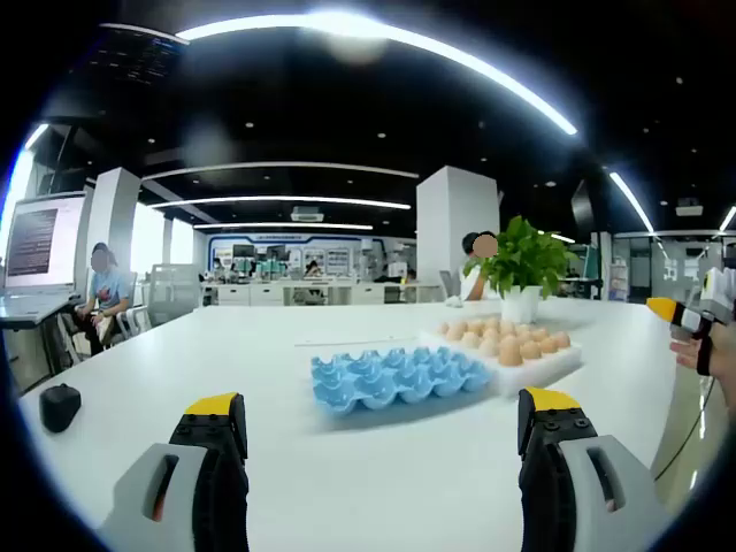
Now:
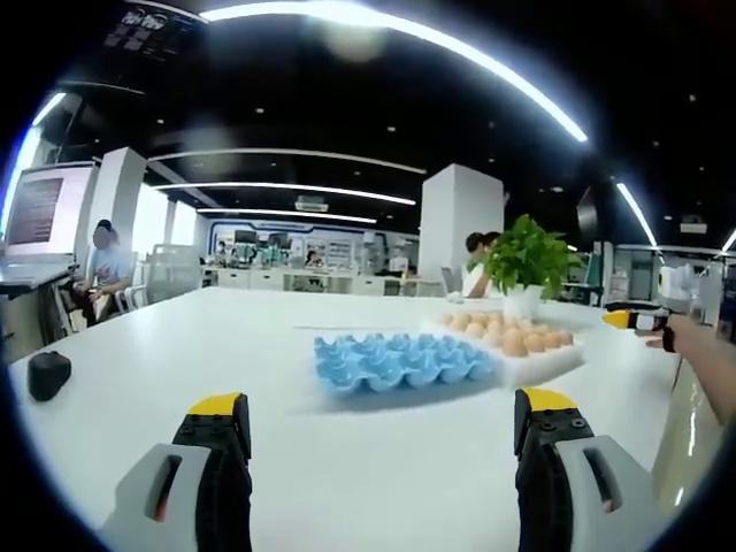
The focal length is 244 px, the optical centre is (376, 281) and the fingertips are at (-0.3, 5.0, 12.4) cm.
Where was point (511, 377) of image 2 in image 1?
[506, 387]
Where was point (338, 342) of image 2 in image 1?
[334, 361]
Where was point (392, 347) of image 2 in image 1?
[388, 364]
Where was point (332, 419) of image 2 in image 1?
[332, 437]
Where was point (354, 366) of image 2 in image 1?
[350, 386]
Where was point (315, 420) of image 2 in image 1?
[315, 439]
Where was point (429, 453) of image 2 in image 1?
[423, 468]
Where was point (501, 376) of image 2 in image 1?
[496, 387]
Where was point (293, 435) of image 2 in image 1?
[294, 455]
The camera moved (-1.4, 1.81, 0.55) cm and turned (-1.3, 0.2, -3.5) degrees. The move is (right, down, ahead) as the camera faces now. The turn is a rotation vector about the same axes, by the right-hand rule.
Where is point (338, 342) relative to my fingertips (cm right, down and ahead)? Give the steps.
In image 1: (334, 361)
Lens distortion: too large to triangulate
Estimated depth ≈ 33.2 cm
Right of the camera ≈ -5.3 cm
Down from the camera ≈ 8.5 cm
Offset = (right, down, depth) - fingertips = (-5.3, 8.5, 33.2) - (-0.3, 5.0, 12.4) = (-5.0, 3.5, 20.8) cm
Between the fingers? no
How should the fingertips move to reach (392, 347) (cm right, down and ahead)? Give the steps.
In image 1: (388, 364)
Lens distortion: too large to triangulate
Estimated depth ≈ 32.8 cm
Right of the camera ≈ 2.2 cm
Down from the camera ≈ 9.1 cm
Offset = (right, down, depth) - fingertips = (2.2, 9.1, 32.8) - (-0.3, 5.0, 12.4) = (2.5, 4.1, 20.4) cm
Between the fingers? no
